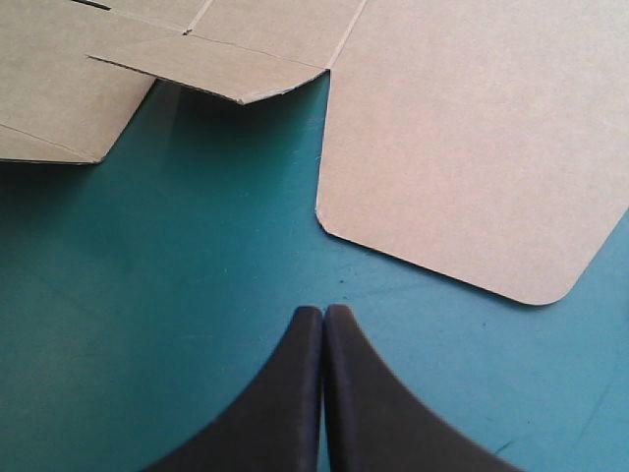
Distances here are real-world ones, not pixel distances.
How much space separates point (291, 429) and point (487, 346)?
167 mm

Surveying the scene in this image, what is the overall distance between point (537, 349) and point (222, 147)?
0.600ft

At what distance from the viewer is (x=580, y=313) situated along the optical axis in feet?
0.71

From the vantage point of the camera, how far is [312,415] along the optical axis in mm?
75

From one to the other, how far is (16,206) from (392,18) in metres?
0.24

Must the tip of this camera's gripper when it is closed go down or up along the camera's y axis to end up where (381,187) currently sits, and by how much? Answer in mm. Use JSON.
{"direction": "up", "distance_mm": 45}

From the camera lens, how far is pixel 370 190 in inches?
9.77

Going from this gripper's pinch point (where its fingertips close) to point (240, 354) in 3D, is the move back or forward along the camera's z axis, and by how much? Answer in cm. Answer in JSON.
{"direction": "forward", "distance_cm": 9.8}

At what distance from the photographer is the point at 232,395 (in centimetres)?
21.4

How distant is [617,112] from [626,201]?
0.169 ft

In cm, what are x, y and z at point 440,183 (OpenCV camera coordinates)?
(6.4, -1.5, 24.6)

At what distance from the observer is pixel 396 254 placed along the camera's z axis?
23.3 cm

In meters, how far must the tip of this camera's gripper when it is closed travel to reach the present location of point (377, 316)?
0.10

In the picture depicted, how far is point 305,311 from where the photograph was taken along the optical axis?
114 millimetres

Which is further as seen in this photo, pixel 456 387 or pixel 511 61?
pixel 511 61

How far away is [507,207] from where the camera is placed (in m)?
0.24

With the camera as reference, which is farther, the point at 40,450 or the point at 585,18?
the point at 585,18

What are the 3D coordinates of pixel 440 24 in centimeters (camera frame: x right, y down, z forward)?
(7.5, -11.1, 28.8)

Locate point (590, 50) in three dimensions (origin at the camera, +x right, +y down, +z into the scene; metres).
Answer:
(0.154, -0.091, 0.273)

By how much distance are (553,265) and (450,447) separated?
0.610 ft

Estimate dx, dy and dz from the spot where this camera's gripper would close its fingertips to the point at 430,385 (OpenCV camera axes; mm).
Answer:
(49, 42, 87)

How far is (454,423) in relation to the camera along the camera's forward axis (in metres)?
0.20

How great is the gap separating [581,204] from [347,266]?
0.12m

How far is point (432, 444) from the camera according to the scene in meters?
0.07

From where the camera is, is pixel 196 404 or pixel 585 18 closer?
pixel 196 404
